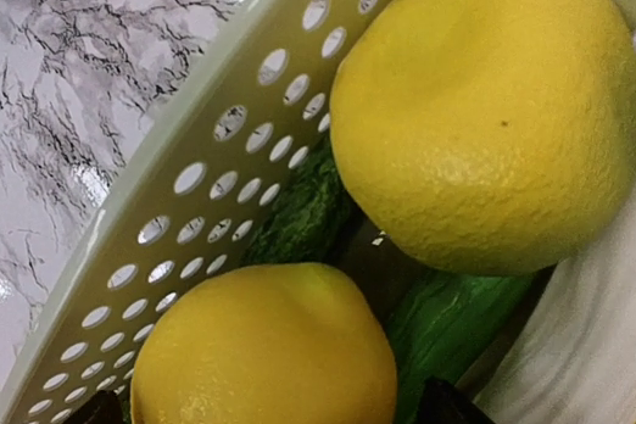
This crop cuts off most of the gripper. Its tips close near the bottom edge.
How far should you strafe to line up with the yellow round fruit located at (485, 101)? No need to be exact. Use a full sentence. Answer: To be in line with the yellow round fruit located at (485, 101), the fingertips should slide 33 mm right.
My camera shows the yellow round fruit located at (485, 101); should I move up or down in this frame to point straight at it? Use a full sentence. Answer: To line up on the yellow round fruit located at (485, 101), the camera view shows the gripper should go up.
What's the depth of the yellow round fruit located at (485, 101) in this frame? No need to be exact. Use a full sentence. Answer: The depth at the yellow round fruit located at (485, 101) is 58 mm.
